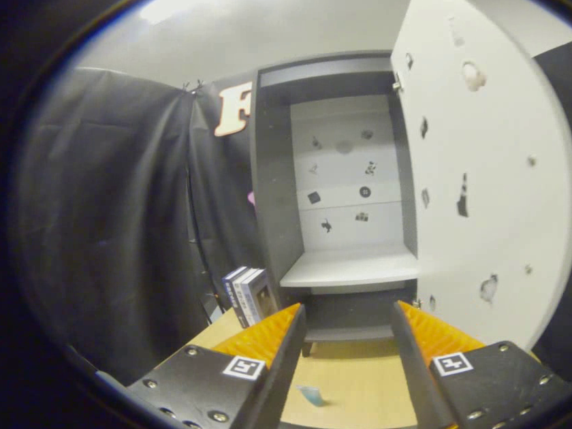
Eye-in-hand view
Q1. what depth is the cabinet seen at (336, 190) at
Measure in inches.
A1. 28.5in.

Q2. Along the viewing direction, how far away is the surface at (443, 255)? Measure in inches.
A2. 11.6in.

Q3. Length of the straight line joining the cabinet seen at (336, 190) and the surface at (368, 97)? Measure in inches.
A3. 16.1in.

